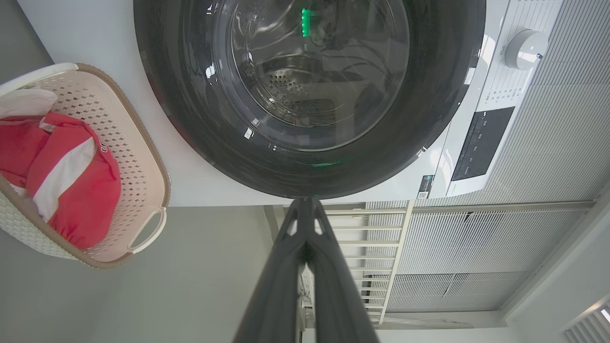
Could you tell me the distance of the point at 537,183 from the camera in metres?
1.459

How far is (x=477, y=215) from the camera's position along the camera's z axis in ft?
5.464

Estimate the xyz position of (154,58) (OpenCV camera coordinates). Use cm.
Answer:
(-22.3, -16.1, 34.2)

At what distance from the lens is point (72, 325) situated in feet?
1.279

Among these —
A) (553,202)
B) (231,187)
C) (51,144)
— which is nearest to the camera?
(51,144)

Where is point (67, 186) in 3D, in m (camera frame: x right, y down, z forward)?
(-0.333, 0.029, 0.315)

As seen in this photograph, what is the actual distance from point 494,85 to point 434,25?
6.74 inches

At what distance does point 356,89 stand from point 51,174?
0.466 metres

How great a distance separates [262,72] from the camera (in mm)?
413

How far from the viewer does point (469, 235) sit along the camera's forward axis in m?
1.777

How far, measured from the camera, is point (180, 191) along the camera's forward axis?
0.536m

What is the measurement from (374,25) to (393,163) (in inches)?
8.82

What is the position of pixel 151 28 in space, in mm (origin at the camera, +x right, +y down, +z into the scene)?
(-214, -193, 319)

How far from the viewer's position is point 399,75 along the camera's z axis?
0.363 metres

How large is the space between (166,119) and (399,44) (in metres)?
0.421

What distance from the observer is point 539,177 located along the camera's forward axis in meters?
1.431

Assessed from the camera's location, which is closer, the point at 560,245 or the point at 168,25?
the point at 168,25

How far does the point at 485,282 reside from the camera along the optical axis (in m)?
2.041

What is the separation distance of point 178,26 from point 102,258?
36.5 centimetres

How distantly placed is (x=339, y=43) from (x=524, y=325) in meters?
2.932

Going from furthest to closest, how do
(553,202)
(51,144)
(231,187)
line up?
1. (553,202)
2. (231,187)
3. (51,144)

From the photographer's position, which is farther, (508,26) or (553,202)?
(553,202)

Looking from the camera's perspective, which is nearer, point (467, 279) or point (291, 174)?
point (291, 174)
